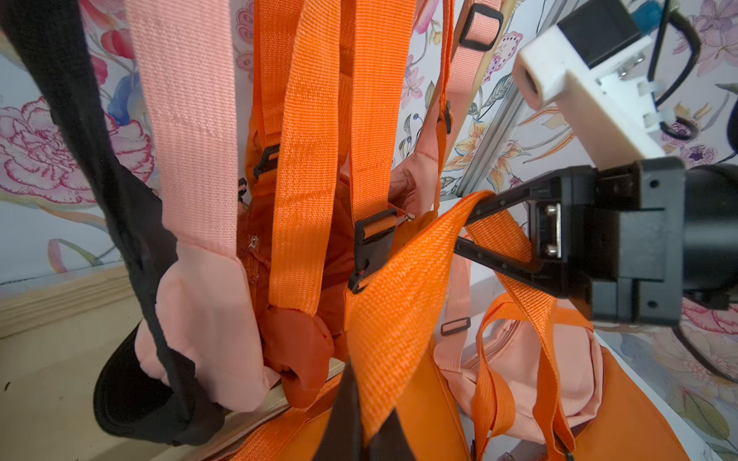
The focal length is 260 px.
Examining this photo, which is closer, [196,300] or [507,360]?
[196,300]

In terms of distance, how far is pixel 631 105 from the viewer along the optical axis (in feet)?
0.386

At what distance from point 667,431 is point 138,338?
62.1cm

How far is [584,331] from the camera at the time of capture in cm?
39.5

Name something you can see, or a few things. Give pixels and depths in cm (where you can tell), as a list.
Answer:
- orange strap (399, 303)
- black strap (68, 79): 8.6 cm
- peach strap (192, 120): 12.0 cm

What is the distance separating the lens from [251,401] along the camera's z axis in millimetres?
180

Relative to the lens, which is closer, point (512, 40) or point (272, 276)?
point (272, 276)

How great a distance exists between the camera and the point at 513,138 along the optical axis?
0.608 metres

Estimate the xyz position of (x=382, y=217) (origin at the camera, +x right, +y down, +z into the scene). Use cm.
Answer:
(1.2, -0.5, 19.0)

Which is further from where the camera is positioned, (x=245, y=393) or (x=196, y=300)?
(x=245, y=393)

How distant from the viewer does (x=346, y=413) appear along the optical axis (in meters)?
0.068

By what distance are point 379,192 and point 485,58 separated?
0.177 m

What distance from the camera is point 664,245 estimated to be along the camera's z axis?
0.307ft

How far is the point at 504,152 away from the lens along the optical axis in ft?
2.072

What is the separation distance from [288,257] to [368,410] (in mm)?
111

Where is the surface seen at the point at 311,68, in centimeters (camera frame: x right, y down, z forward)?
(-2.6, -7.0, 12.3)

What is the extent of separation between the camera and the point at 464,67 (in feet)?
0.791

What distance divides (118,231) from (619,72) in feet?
0.760
